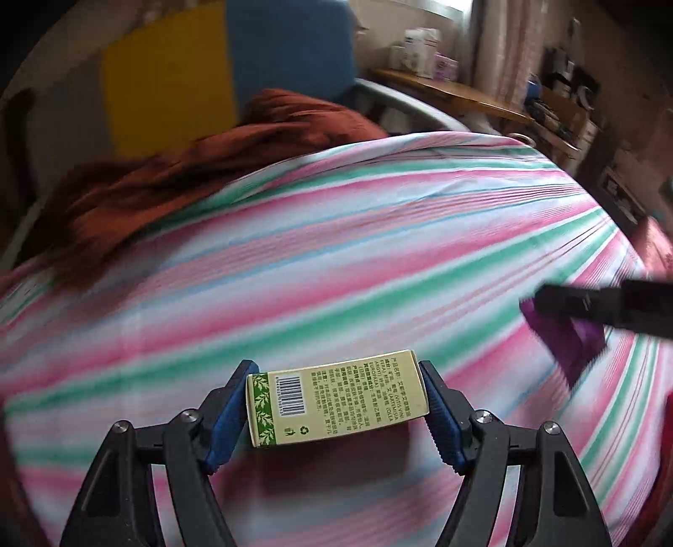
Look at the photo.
camera to the spot at (192, 138) longer than camera to the spot at (542, 300)?
Answer: Yes.
The spot at (311, 178): more than 30 centimeters from the lens or not?
Answer: No.
The spot at (440, 266) and the spot at (494, 328): which one is nearer to the camera?
Answer: The closer one is the spot at (494, 328).
What depth would a depth sensor at the camera report for the spot at (442, 227)?
Answer: 19.9 centimeters or so.
Estimate how far from the lens the spot at (185, 293) is.
Answer: Depth: 15.0 centimeters.
what is distance between the spot at (311, 178) and the spot at (442, 227)
Answer: About 12.8 centimeters, straight-line.
